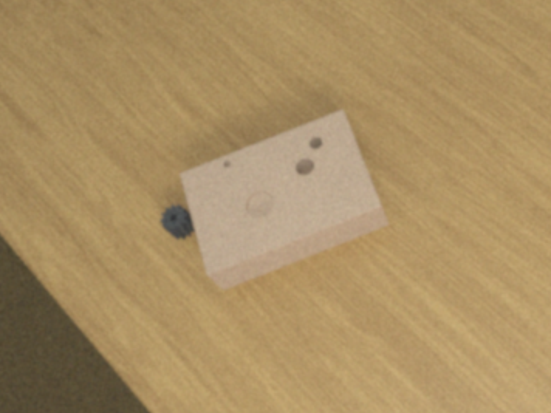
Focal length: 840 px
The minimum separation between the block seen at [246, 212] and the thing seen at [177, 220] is 0.7 cm.
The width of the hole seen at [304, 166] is 1.5 cm.
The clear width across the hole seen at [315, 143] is 1.1 cm.
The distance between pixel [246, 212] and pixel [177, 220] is 6.8 cm.
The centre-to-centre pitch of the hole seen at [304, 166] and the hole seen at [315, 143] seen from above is 2.2 cm.
